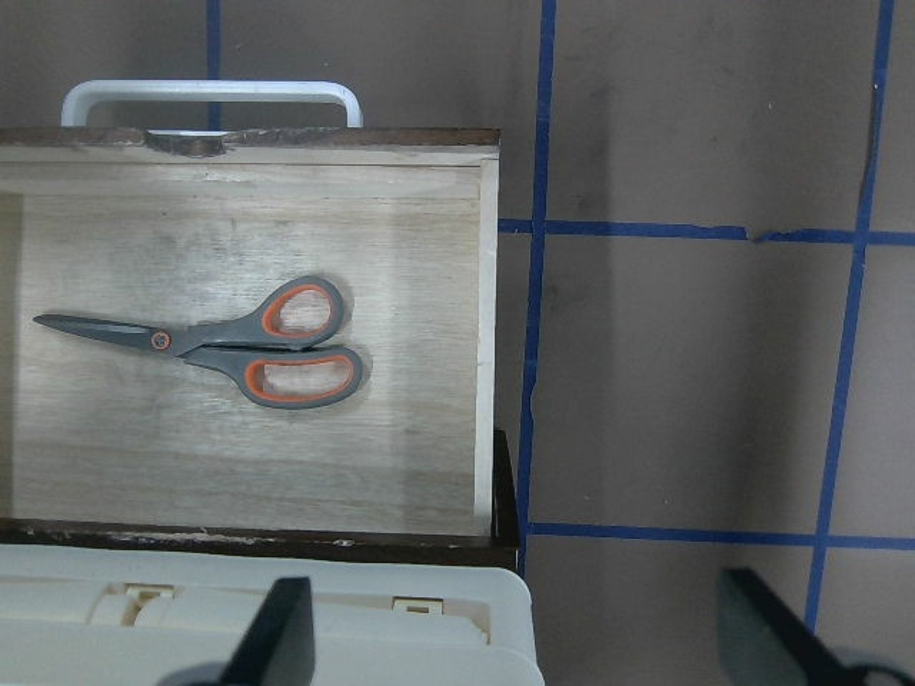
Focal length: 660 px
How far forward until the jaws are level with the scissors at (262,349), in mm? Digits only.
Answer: 233
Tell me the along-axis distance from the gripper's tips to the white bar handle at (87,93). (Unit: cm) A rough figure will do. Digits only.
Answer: 22
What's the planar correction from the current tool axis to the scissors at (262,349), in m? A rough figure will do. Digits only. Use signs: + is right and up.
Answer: -0.13, 0.03
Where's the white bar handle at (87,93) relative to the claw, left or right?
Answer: left
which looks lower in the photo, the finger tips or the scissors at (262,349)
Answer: the finger tips
